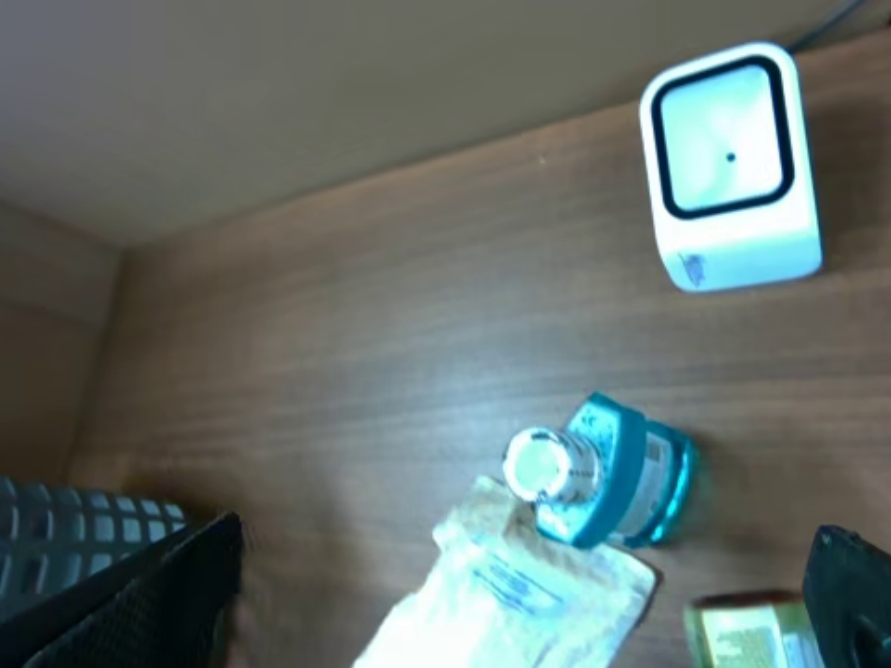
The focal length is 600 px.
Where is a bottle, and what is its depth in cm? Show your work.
Location: (598, 472)
Endpoints: (564, 542), (627, 408)
Apparent size = √((627 − 564)² + (542 − 408)²) = 148 px
Real size ≈ 6.7 cm
Distance from the camera = focal length × real size / apparent size = 600 × 6.7 / 148 = 27.2 cm
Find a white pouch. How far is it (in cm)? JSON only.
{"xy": [528, 602], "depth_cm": 37.8}
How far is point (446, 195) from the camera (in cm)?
55.3
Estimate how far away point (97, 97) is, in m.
0.52
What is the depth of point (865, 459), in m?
0.34
